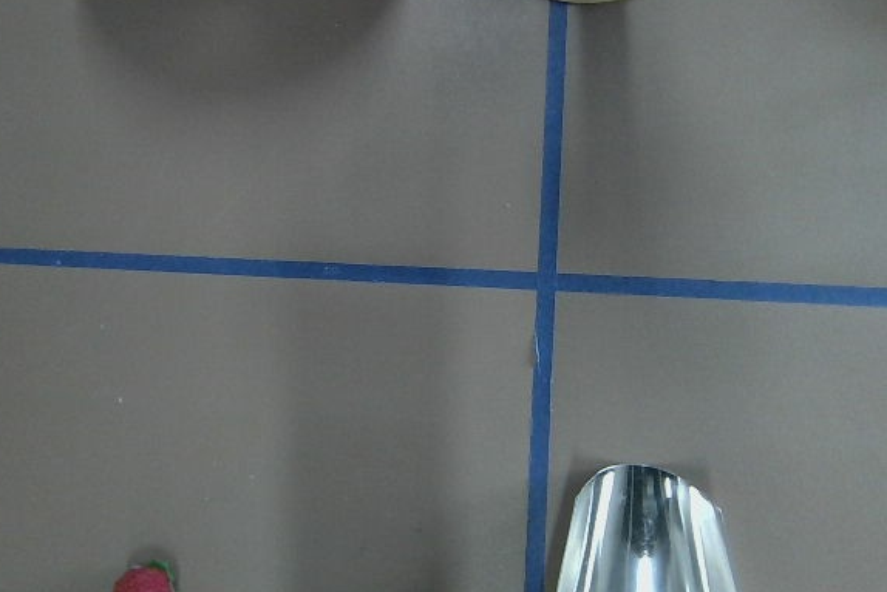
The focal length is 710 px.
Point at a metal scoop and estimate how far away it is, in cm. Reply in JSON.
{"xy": [646, 547], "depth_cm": 35.8}
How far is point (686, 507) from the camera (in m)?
0.36
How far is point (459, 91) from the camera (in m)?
0.41
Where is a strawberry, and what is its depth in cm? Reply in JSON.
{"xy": [144, 589], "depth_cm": 37.9}
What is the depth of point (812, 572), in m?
0.36
